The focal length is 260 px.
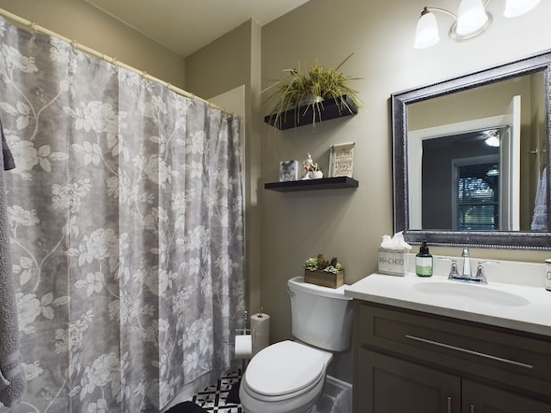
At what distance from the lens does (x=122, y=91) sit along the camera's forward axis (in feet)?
4.41

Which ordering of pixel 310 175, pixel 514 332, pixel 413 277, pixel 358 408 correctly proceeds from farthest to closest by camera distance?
pixel 310 175 > pixel 413 277 > pixel 358 408 > pixel 514 332

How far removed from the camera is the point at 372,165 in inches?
60.1

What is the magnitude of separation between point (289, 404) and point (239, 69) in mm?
2165

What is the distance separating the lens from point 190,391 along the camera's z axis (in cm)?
169

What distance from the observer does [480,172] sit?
123cm

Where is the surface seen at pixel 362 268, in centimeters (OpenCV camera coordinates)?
(52, 37, 154)

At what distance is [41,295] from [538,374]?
1767 millimetres

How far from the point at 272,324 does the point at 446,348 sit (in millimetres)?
1277

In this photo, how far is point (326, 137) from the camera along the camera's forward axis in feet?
5.60

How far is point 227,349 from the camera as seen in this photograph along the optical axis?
186 centimetres

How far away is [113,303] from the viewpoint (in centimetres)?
130

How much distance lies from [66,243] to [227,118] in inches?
49.3

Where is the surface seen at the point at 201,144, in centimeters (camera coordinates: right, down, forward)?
(-48, -41, 172)

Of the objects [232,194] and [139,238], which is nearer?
[139,238]

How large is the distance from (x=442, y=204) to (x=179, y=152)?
1.51 metres

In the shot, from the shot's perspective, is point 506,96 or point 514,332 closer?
point 514,332

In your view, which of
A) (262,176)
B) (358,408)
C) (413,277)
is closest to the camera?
(358,408)

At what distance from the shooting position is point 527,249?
111cm

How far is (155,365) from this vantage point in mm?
1444

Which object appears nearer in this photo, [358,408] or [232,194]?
[358,408]

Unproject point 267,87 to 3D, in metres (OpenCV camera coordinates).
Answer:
(-0.06, -0.92, 2.03)

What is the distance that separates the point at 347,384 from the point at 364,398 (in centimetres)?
53
